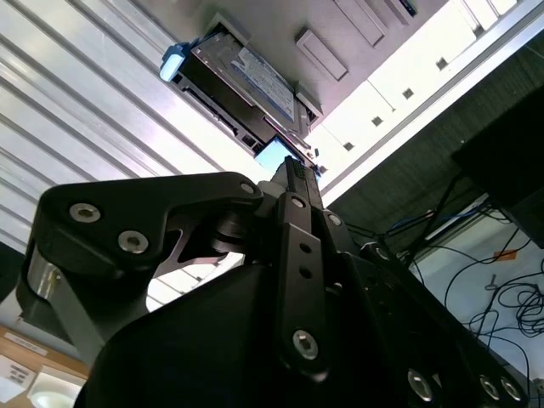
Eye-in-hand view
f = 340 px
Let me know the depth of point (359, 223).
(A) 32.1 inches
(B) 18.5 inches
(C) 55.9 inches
C
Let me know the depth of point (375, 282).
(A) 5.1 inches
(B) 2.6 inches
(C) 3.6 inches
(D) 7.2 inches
C
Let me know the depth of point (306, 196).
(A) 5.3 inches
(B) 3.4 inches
A
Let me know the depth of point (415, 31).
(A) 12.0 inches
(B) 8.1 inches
A
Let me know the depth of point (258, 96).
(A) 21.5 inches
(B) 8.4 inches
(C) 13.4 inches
B
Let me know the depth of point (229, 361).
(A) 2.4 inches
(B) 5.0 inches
A
